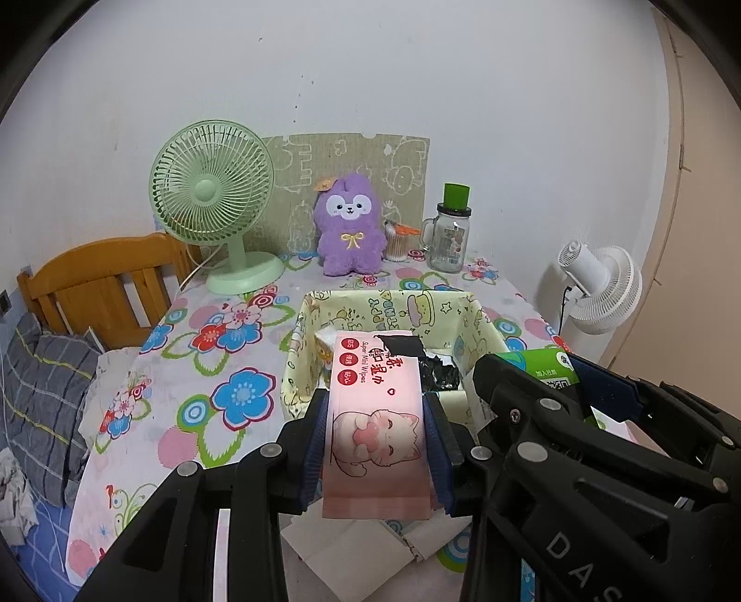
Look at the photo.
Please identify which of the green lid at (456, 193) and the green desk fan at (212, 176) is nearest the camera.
The green desk fan sits closer.
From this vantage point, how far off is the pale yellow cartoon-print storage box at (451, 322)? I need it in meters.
Roughly 0.34 meters.
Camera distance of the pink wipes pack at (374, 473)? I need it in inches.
I'd estimate 4 inches.
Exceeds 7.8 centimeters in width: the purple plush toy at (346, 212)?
Yes
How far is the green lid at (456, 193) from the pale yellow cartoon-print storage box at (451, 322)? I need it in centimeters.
Roughly 31 centimeters.
